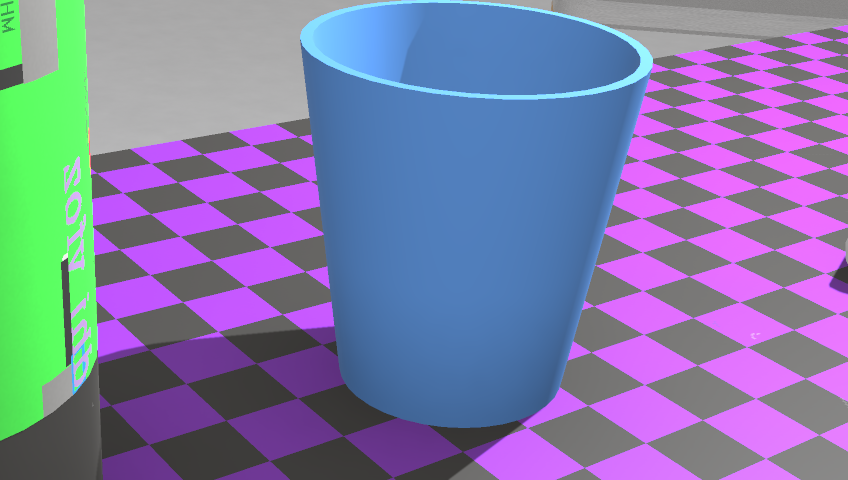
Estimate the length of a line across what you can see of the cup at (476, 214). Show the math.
Physical size: about 7.1 cm
Edges: (321, 214), (609, 214)
Apparent size = 609 - 321 = 288 px
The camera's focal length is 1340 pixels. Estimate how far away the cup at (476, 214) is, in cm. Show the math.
Distance from the camera = focal length * physical size / apparent size = 1340 * 7.1 / 288 = 33.0 cm
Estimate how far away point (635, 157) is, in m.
0.532
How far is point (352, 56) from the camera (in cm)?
35.5
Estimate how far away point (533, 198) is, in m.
0.307
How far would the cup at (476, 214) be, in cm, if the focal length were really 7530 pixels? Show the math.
Distance from the camera = focal length * physical size / apparent size = 7530 * 7.1 / 288 = 185.6 cm
